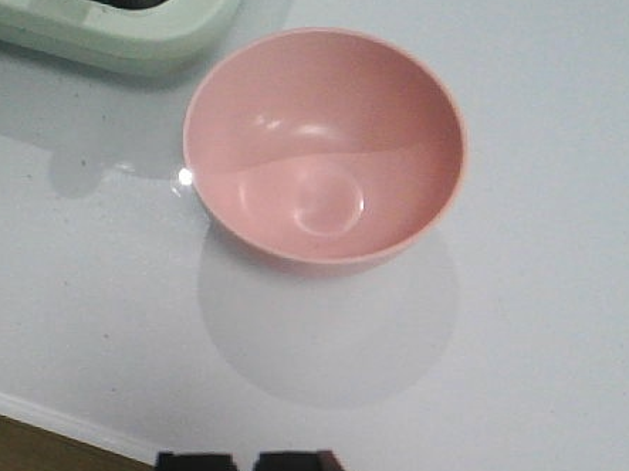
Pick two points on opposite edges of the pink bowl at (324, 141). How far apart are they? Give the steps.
Actual span ≈ 13.5 cm
Opposite edges: (183, 146), (463, 146)
Span in pixels = 463 - 183 = 280 px
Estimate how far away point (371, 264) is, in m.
0.32
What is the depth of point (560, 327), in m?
0.36
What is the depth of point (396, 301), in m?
0.37
